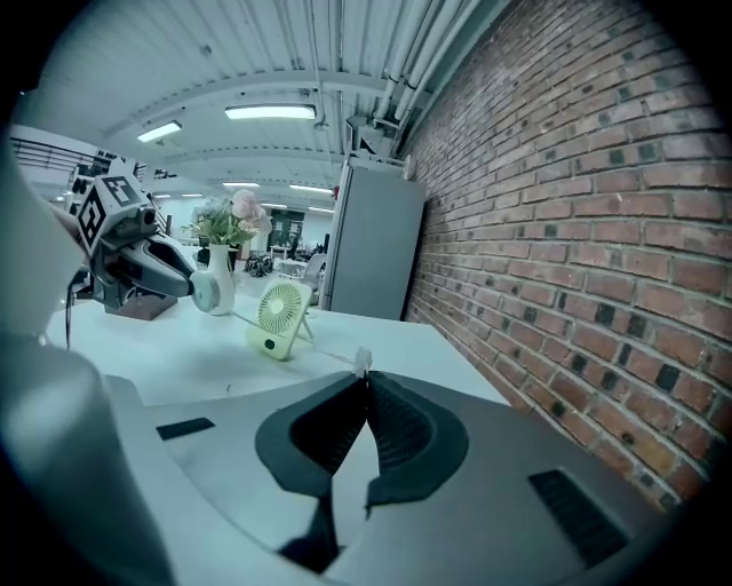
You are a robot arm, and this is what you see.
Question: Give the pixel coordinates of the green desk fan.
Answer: (279, 317)

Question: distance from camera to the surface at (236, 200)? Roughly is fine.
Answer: 35 centimetres

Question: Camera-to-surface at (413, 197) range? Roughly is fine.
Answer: 101 centimetres

